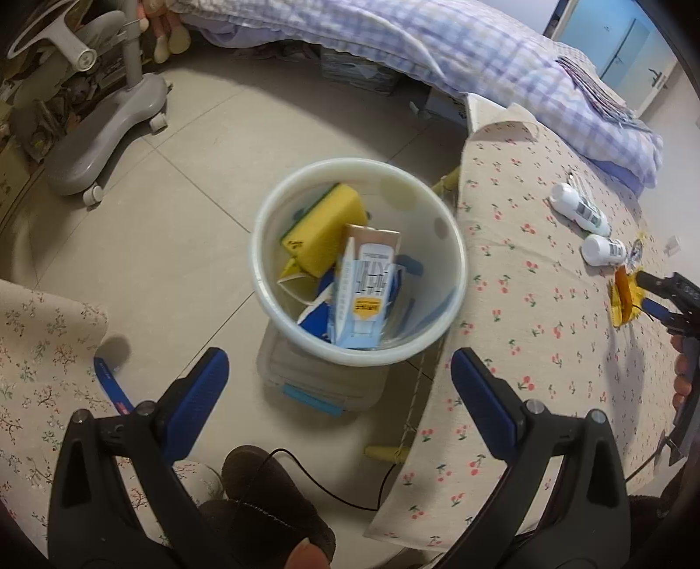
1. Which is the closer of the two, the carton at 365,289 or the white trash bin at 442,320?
the white trash bin
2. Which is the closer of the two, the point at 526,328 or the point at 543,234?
the point at 526,328
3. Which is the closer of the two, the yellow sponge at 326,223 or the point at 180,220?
the yellow sponge at 326,223
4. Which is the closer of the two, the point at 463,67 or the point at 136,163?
the point at 463,67
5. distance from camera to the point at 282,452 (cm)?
40.3 centimeters
